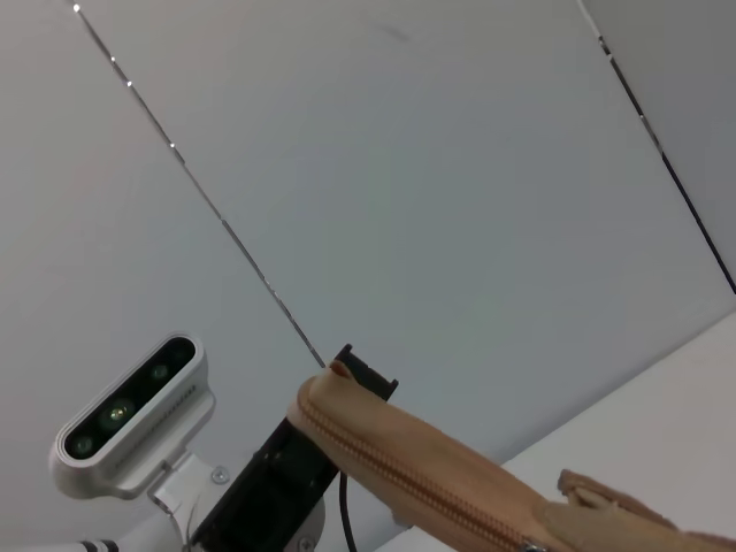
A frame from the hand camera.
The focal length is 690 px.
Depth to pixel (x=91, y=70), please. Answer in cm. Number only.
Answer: 62.7
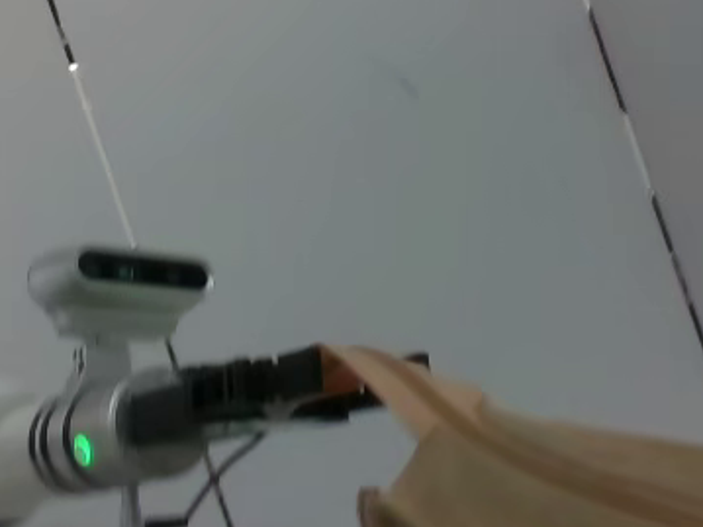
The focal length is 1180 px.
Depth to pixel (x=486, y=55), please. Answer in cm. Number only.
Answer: 91.5
